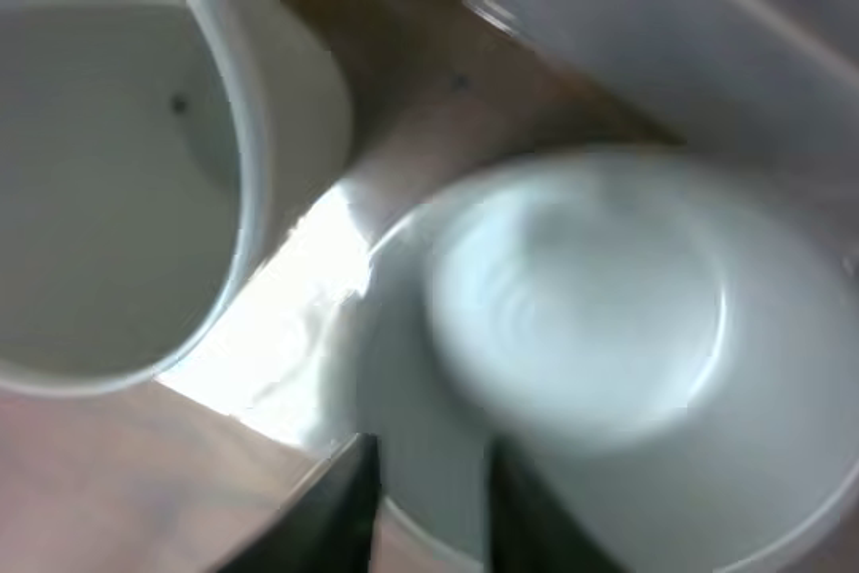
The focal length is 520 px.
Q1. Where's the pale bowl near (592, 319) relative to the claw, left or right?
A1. right

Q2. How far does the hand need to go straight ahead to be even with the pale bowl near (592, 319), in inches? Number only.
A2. 2.6

